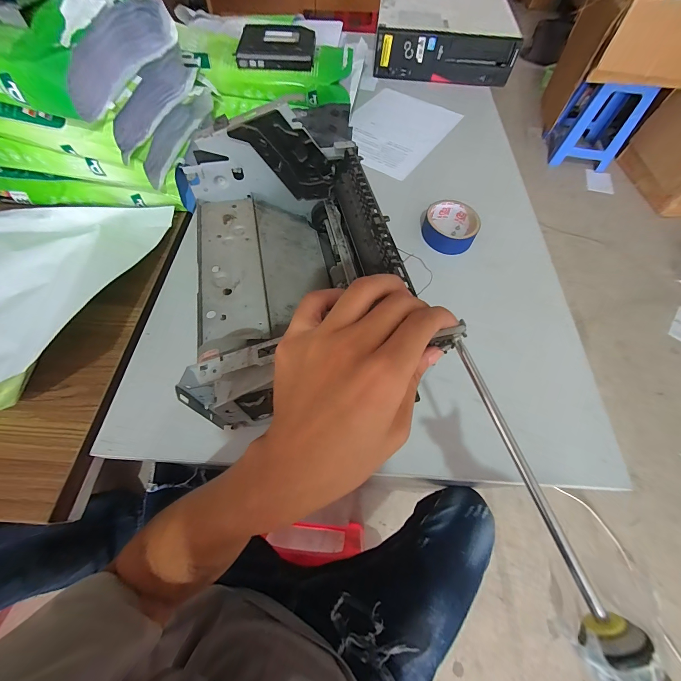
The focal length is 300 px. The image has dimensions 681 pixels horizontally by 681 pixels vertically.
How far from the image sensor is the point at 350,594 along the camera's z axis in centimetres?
44.1

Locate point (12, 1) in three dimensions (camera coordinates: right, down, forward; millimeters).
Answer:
(-353, -365, 321)

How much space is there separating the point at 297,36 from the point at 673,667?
1.862 metres

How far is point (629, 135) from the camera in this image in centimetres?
191.4

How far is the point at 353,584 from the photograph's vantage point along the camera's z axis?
0.454m

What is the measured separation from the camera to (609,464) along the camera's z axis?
0.340 meters

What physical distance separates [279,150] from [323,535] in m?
1.040

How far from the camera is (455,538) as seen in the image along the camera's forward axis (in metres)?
0.512

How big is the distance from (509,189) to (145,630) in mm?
726

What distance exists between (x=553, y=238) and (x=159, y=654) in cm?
213.0

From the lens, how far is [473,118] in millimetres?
657

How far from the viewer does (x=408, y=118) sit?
0.680 m

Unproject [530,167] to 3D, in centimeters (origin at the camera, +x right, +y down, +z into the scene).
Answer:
(125.5, -113.9, 196.7)

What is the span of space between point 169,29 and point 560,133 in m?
2.578

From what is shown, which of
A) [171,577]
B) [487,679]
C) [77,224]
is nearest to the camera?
[171,577]

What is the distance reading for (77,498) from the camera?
33.1cm

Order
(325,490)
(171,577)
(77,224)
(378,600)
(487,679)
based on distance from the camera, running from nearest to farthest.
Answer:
(325,490)
(171,577)
(378,600)
(77,224)
(487,679)

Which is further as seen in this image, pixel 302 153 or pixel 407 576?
pixel 407 576

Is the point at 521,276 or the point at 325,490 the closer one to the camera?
the point at 325,490

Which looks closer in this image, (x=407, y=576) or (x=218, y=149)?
(x=218, y=149)

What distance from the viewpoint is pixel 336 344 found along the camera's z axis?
6.20 inches

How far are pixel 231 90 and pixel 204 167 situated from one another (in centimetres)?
33.6

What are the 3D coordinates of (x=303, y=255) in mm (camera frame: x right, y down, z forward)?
(-51, -116, 407)
